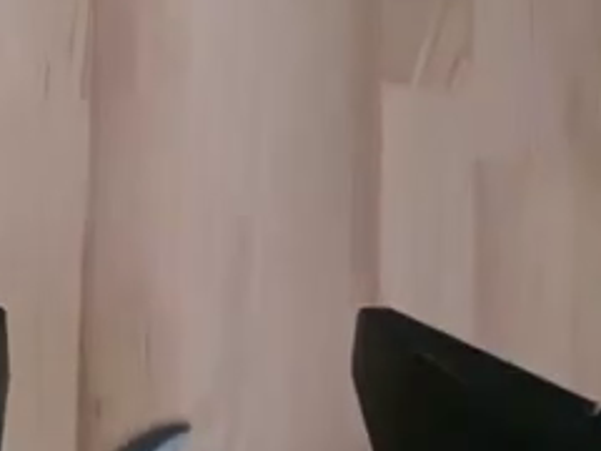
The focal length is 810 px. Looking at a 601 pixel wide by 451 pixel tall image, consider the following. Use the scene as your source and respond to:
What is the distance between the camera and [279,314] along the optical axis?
383 millimetres

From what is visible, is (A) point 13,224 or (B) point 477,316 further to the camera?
(B) point 477,316

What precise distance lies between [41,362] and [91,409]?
1.22 inches

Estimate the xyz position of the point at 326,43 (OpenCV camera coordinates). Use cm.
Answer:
(1.1, -8.8, 40.1)

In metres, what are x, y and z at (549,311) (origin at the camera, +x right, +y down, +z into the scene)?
(0.113, 0.041, 0.419)

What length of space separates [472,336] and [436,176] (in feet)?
0.253

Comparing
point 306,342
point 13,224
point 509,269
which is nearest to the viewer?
point 13,224

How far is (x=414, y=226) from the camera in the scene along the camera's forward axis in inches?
15.94

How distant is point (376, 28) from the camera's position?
40.9cm

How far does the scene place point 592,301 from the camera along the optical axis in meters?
0.426

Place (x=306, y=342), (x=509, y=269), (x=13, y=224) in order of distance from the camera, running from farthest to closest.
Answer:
(x=509, y=269)
(x=306, y=342)
(x=13, y=224)

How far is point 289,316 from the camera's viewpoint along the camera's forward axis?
38.4cm

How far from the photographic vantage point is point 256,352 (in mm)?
379

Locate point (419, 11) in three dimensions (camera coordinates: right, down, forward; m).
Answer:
(0.055, -0.105, 0.416)

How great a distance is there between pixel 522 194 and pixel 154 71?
186 mm

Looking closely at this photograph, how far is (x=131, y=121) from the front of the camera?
0.372m

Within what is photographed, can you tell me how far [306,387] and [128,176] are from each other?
127 millimetres

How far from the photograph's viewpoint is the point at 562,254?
0.424 meters

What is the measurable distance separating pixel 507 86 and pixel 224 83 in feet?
0.456

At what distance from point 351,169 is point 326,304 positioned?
6.5 centimetres

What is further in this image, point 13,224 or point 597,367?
point 597,367

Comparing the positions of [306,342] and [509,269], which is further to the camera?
[509,269]

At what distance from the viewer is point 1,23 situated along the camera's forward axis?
358mm
